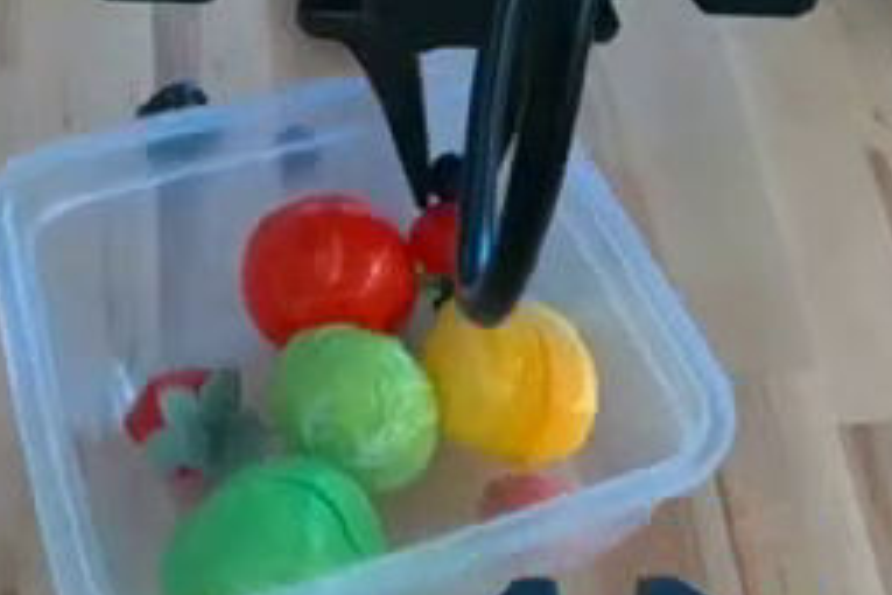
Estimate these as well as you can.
Suppose the image is mirrored so that its top and bottom trade places. Is the container @ <127, 204> then on the right or left side?
=> left
For the container @ <127, 204> to come early in a sideways sweep across the picture, which side should the sweep start on, left or right?
=> left
